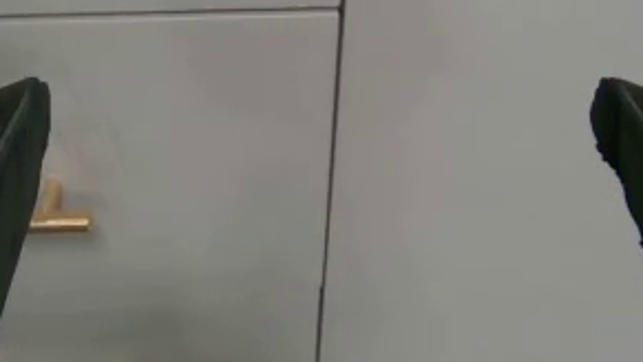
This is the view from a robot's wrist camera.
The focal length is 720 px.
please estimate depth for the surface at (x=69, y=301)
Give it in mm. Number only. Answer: 511
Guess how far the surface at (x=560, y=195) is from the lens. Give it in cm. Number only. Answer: 48.2
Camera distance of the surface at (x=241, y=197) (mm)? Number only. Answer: 445
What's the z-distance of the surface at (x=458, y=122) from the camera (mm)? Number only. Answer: 415
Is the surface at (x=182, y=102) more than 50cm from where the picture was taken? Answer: no
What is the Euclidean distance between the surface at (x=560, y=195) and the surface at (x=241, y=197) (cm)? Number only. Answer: 20.6
